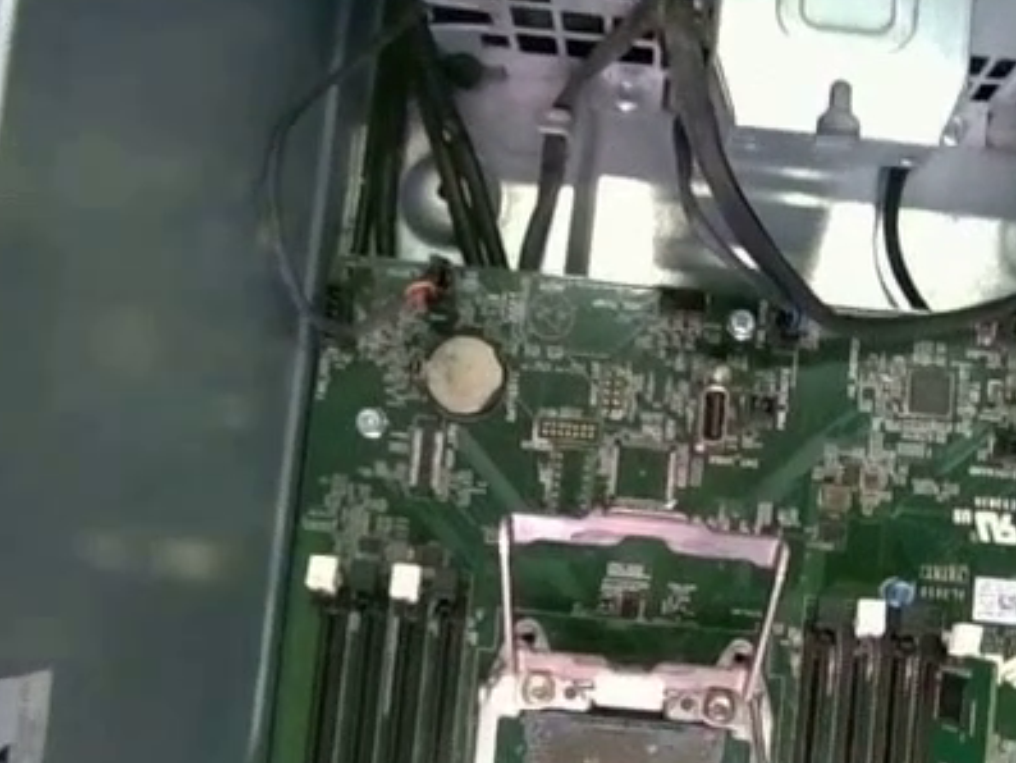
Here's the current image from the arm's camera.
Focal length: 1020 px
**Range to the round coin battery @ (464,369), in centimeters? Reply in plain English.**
Along the camera's viewing axis, the round coin battery @ (464,369) is 26 cm out.

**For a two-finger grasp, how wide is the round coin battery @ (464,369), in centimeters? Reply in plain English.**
A grasp on the round coin battery @ (464,369) requires a jaw opening of about 2 cm.

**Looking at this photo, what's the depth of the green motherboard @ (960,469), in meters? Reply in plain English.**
The camera is separated from the green motherboard @ (960,469) by 0.27 m.

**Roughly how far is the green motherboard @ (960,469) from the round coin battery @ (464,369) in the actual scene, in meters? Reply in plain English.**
A straight line from the green motherboard @ (960,469) to the round coin battery @ (464,369) would be 0.13 m long.

